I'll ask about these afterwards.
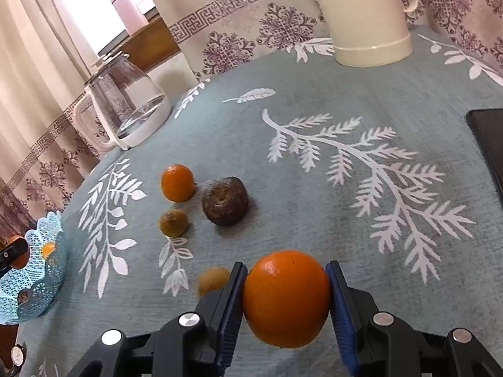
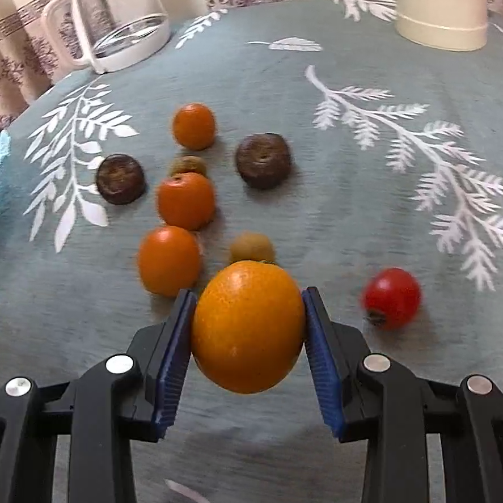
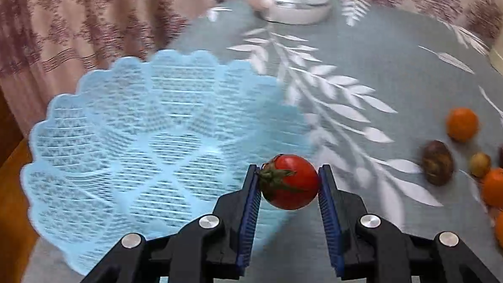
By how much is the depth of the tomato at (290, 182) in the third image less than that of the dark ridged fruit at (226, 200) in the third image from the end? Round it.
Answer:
0.10 m.
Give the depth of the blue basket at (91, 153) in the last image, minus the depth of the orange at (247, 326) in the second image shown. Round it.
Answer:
0.08 m.
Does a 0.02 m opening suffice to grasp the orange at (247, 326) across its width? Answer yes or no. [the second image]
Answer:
No.
